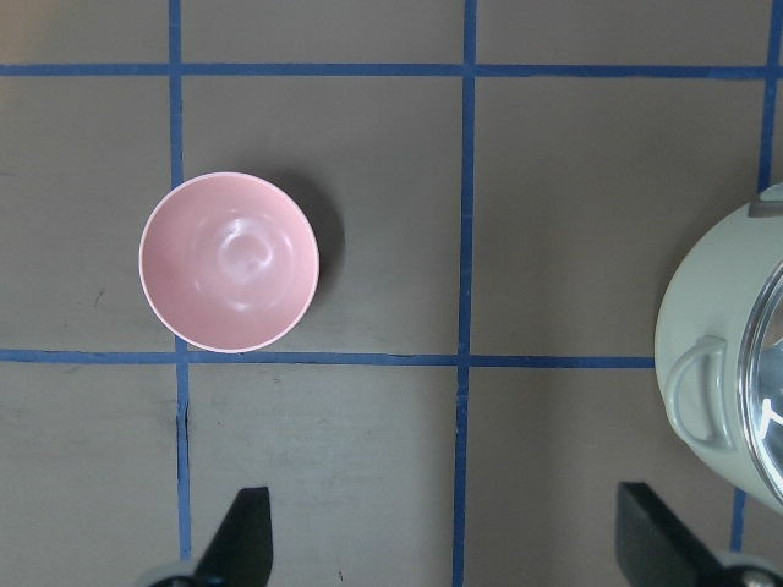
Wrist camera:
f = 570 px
Looking at the gripper, is the small pink bowl seen at <226, 250> off to its left or its right?

Left.

In the direction the gripper is pointing, how far off is the small pink bowl seen at <226, 250> (centimeters)?

31.4 centimeters.

